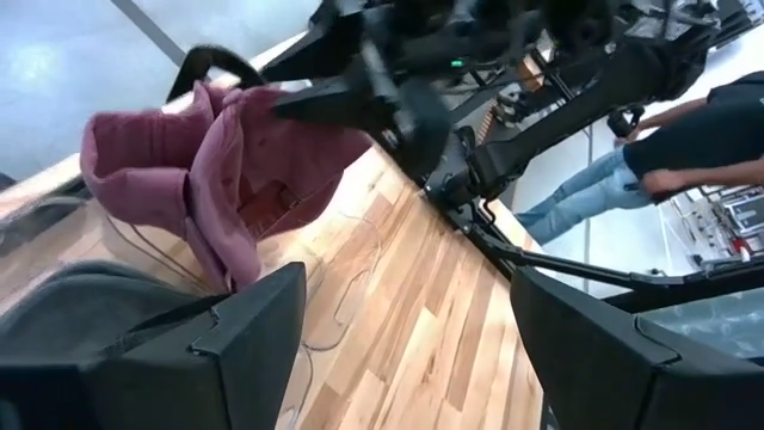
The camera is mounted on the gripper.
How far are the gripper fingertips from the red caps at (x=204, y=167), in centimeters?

Straight-line range from the fingertips to the red caps at (x=204, y=167): 21.6 cm.

